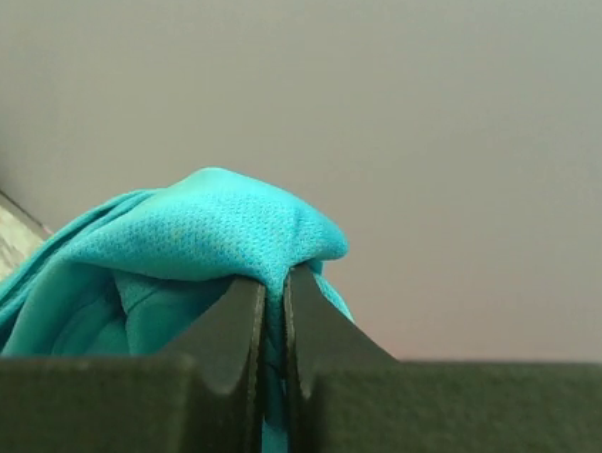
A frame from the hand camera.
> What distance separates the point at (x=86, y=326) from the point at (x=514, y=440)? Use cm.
~13 centimetres
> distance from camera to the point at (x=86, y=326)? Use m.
Its depth is about 0.14 metres.
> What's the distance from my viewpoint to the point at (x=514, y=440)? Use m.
The depth is 0.03 metres.
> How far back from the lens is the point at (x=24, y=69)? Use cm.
I'd estimate 80 centimetres.
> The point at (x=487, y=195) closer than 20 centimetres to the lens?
No.
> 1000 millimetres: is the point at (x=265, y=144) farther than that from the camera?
No.
